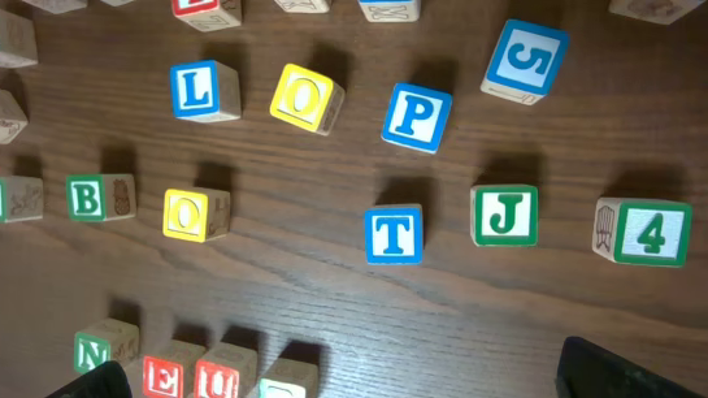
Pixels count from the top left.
Q: Ignoring the half of the frame that the yellow block @ 185,203 is missing from, which half remains to look at, right or left?
a) right
b) left
A: b) left
Q: If a horizontal line sweeps up the photo from its bottom edge, which would it touch first, the yellow cube @ 309,98 or the yellow block @ 185,203?
a) the yellow block
b) the yellow cube
A: a) the yellow block
Q: Which way would a fan aimed from the yellow cube @ 309,98 at the red-lettered cube @ 170,364 push the air, right or left as seen by the camera?
a) right
b) left
A: b) left
Q: If a pointer landed on the yellow cube @ 309,98 when it was meant for the yellow block @ 185,203, which direction would correct it, left or right?
a) left
b) right
A: a) left
